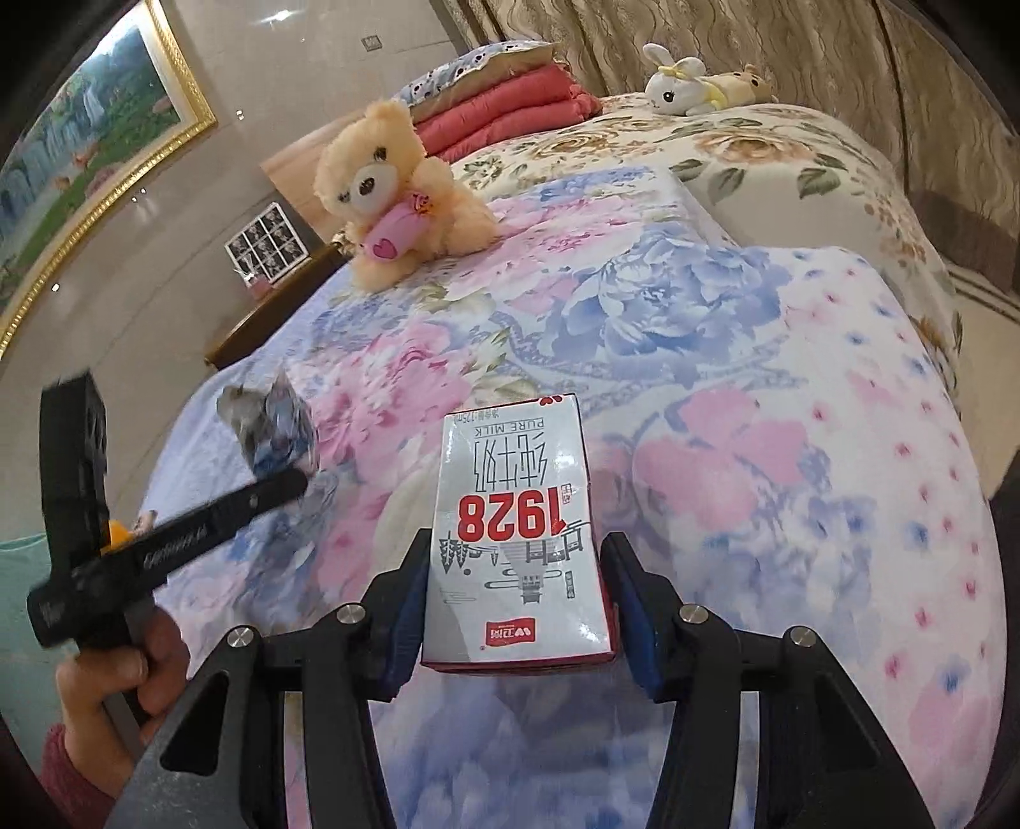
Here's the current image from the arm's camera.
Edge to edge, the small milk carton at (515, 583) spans 4.5 cm.
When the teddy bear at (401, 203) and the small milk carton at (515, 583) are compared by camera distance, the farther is the teddy bear.
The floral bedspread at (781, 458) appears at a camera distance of 12.6 cm.
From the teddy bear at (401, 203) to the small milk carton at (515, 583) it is 37.1 cm.
